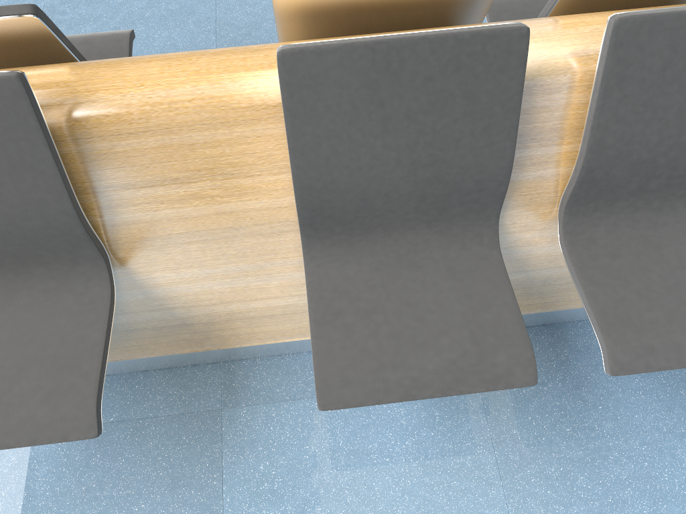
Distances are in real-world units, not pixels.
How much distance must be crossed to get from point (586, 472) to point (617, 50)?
3.51 ft

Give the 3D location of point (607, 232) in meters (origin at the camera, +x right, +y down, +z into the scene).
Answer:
(0.67, -0.06, 1.49)

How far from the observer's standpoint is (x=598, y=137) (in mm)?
1299

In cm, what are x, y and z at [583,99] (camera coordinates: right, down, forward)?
(53, -35, 131)

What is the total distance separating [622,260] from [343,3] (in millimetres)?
900

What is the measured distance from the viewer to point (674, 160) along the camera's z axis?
136 cm

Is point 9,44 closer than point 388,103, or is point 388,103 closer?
point 388,103

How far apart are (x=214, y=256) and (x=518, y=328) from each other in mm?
757

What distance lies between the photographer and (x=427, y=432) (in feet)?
5.39

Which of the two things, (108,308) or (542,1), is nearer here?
(108,308)

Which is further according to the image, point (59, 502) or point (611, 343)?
point (59, 502)

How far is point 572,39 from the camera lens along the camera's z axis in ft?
4.17

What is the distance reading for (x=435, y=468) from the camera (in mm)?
1596

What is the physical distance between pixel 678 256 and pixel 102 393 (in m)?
1.40

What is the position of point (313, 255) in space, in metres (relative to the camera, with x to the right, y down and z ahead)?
(-0.07, 0.00, 1.47)

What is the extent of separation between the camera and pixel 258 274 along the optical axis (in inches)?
61.1

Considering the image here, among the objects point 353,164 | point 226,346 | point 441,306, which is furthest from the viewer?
point 226,346

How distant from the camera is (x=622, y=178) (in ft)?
4.57

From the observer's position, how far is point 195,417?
1.68 metres

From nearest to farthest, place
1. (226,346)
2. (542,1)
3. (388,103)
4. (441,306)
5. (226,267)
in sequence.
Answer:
(388,103) < (441,306) < (226,267) < (226,346) < (542,1)

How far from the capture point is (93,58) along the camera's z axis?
5.96 ft

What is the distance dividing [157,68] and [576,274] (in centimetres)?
107

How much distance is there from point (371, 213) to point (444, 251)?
8.7 inches
